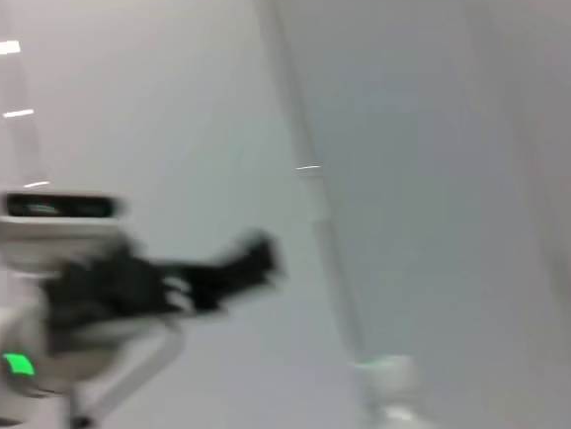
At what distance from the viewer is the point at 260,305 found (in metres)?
0.90

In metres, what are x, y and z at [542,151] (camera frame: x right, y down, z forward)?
(0.248, -0.060, 0.577)

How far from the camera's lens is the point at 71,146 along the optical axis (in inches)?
32.98

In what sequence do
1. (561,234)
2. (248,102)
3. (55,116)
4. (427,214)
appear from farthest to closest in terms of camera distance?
(248,102) → (55,116) → (427,214) → (561,234)

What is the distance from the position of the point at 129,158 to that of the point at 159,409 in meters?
0.35

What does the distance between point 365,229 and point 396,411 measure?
1.676 ft

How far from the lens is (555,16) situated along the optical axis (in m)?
0.54

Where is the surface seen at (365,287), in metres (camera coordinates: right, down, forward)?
(0.116, 0.106, 0.868)

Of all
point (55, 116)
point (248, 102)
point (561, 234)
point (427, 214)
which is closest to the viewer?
point (561, 234)

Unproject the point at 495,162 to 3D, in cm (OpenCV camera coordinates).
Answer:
(22.0, -5.4, 62.8)

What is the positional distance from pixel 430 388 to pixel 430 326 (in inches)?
3.44

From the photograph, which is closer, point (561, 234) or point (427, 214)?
point (561, 234)

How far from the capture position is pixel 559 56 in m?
0.55

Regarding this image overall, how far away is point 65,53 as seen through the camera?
2.818 feet

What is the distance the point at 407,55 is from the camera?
712 mm

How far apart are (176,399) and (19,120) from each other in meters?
0.43

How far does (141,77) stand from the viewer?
0.89 meters

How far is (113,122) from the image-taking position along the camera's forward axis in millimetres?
865

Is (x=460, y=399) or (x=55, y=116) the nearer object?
(x=460, y=399)

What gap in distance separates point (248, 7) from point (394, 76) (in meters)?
0.35

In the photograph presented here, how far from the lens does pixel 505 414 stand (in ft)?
2.21

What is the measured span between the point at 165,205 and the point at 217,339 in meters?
0.21
